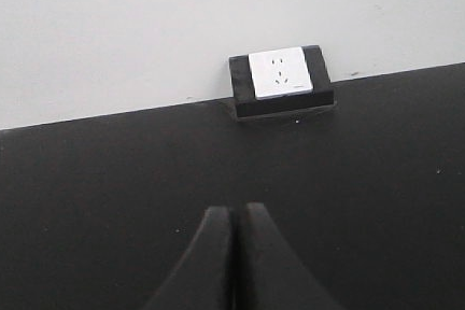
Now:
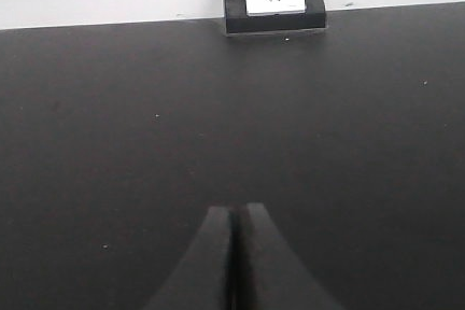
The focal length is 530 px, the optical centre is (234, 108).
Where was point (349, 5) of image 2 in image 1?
[355, 75]
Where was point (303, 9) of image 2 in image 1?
[309, 88]
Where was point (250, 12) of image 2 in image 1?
[258, 96]
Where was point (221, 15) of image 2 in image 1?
[230, 96]
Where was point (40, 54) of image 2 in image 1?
[58, 156]
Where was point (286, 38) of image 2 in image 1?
[296, 120]
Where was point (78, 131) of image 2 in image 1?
[101, 255]
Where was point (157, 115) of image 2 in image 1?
[177, 229]
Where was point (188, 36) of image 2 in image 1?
[200, 123]
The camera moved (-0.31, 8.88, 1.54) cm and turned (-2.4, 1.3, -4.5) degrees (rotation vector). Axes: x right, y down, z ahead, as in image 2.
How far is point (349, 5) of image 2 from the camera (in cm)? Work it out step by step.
Match in image 1: (355, 75)
Lens distortion: small
With the camera's turn undone = (355, 75) rotated by (2.4, -1.3, 4.5) degrees = (346, 62)
Parallax in y = 62 - 5 = 57 px
Pixels from centre = 62 - 108 = -46 px
Depth = (focal length * move down - pixels from centre * move ahead) / parallax = (530 * 8.88 - (-46) * 1.54) / 57 = (4706.4 - (-70.84)) / 57 = 4777.24 / 57 = 83.8 cm
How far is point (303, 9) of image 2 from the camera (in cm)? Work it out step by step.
Match in image 1: (309, 88)
Lens distortion: small
With the camera's turn undone = (309, 88) rotated by (2.4, -1.3, 4.5) degrees = (299, 71)
Parallax in y = 71 - 9 = 62 px
Pixels from centre = 71 - 108 = -37 px
Depth = (focal length * move down - pixels from centre * move ahead) / parallax = (530 * 8.88 - (-37) * 1.54) / 62 = (4706.4 - (-56.98)) / 62 = 4763.38 / 62 = 76.8 cm
